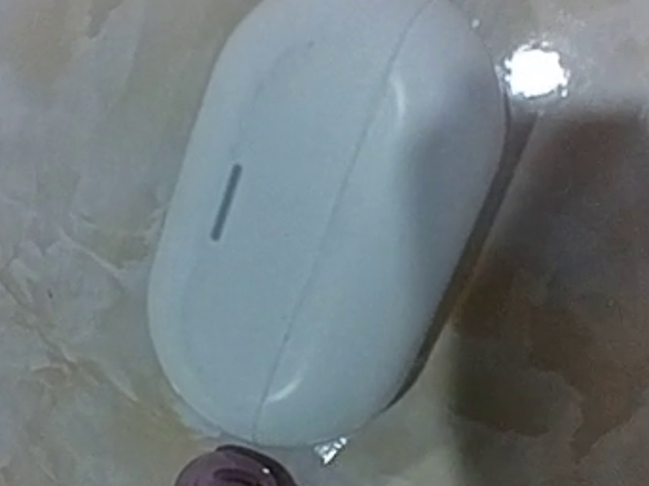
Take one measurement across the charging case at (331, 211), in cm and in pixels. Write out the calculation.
True size ≈ 3.8 cm
Endpoints: (182, 161), (459, 254)
Apparent size = √((459 − 182)² + (254 − 161)²) = 292 px
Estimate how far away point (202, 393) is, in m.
0.09
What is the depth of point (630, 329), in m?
0.09
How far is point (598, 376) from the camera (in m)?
0.09
